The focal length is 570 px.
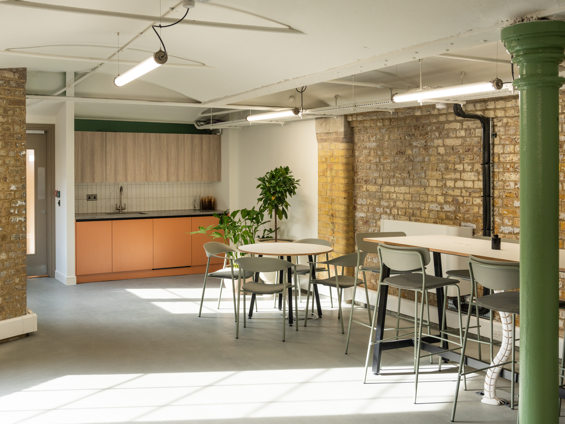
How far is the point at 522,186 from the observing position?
3060 millimetres

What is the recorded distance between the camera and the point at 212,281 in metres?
9.53

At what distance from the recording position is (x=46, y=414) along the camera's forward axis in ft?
13.5

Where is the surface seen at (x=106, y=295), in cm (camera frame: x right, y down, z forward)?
(-257, 122, 827)

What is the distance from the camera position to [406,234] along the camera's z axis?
7.17m

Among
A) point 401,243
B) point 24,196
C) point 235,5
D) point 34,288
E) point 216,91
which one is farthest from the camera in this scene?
point 34,288

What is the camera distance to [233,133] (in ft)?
35.5

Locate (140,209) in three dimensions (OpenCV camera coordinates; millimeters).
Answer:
(-2663, -45, 10627)

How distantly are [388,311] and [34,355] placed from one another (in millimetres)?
4397

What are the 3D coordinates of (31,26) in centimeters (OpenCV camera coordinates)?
(-195, -144, 438)

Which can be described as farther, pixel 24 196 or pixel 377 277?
pixel 377 277

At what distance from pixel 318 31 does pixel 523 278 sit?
2.29m

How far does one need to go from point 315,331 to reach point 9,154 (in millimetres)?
3826

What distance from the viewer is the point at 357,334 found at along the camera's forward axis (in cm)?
637

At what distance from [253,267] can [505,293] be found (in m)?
2.65

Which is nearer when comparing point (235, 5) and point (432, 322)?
point (235, 5)

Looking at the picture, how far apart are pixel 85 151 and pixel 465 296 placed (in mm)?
6486

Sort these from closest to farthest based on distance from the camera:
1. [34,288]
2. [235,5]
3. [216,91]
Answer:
[235,5] → [216,91] → [34,288]

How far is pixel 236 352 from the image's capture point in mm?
5652

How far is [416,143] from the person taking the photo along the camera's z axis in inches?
289

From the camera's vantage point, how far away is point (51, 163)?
31.3 feet

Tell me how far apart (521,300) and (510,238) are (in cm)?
298

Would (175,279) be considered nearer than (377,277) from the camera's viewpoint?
No
